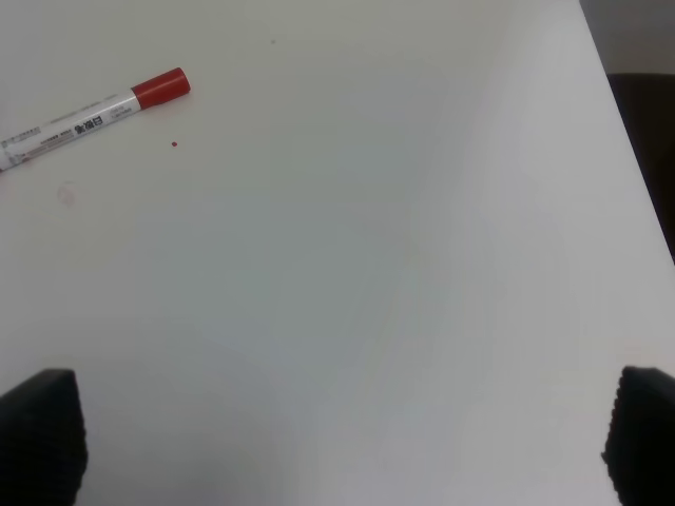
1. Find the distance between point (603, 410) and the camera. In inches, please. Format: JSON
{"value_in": 13.0}
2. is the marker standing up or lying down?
it's lying down on its side.
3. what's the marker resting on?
it's resting on a smooth white surface that looks like a tabletop.
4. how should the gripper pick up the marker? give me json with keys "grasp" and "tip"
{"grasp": "pinch it across the middle of the barrel, with the fingers on either side", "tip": "line the jaws up with its angle and squeeze gently so it doesn't roll away"}
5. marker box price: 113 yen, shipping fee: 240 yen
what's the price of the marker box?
the marker box costs 113 yen.
